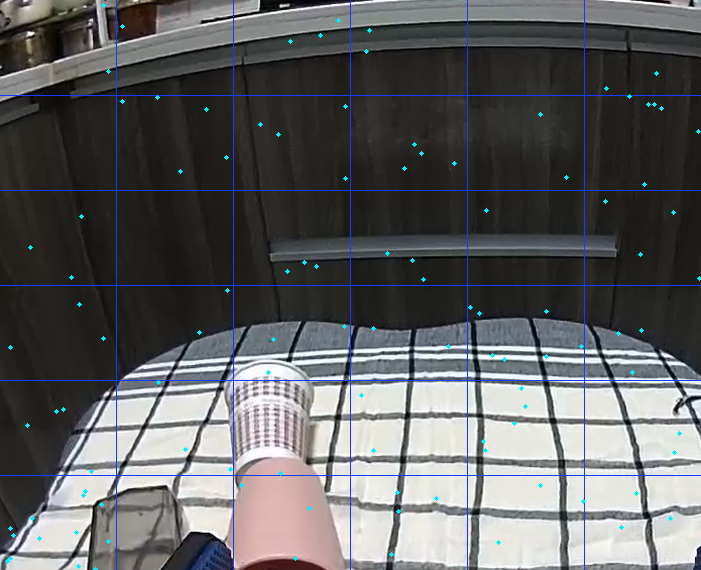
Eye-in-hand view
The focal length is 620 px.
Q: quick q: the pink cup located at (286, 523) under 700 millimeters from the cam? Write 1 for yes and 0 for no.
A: 1
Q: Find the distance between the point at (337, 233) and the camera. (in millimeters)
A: About 1055 millimeters
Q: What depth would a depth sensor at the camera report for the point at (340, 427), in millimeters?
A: About 514 millimeters
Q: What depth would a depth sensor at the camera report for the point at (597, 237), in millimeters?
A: About 964 millimeters
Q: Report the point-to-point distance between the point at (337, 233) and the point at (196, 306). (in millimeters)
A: About 320 millimeters
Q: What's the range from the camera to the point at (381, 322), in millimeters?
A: About 1106 millimeters
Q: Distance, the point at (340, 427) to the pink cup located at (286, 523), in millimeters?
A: About 186 millimeters
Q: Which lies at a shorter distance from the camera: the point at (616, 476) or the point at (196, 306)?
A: The point at (616, 476)
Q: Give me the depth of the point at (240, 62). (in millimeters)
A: About 958 millimeters
